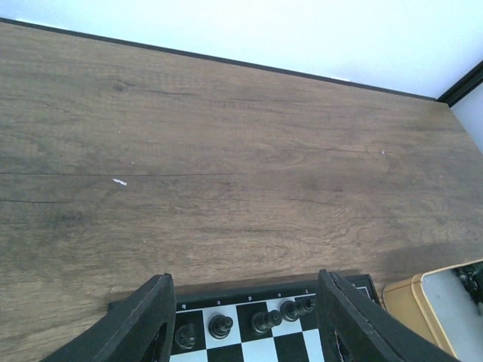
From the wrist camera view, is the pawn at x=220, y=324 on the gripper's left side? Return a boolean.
True
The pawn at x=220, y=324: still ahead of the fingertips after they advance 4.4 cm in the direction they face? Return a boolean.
True
